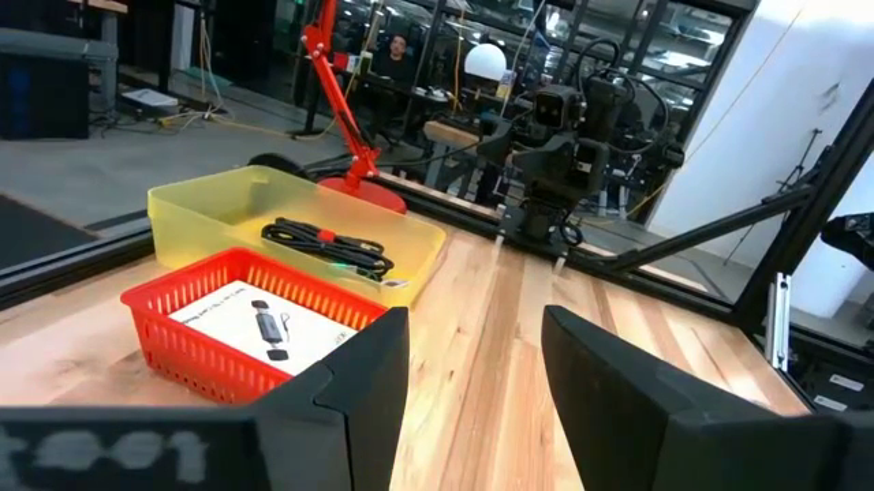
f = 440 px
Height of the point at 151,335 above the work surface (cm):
3.8
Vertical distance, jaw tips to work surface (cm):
18.6
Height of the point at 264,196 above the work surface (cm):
2.5
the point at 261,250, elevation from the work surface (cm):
5.8
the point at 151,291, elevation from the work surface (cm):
5.4
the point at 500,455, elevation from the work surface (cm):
0.0
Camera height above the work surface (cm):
24.1
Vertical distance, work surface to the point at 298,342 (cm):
3.5
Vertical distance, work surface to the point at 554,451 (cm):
0.0
